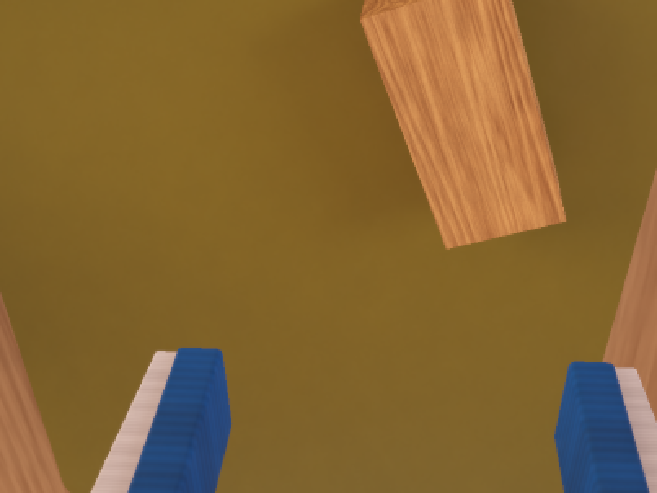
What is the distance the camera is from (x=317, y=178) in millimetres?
299

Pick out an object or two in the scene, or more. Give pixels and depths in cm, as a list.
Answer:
- block (463, 95): 23.7 cm

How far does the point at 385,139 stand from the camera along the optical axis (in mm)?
286

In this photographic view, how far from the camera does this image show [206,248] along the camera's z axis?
326 mm

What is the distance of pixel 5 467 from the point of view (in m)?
0.432

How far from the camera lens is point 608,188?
0.287m

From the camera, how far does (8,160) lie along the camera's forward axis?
31.1 cm

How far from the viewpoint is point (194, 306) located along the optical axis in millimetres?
346

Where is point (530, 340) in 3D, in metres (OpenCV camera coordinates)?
(0.085, 0.040, 0.337)

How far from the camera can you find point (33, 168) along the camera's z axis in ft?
1.023
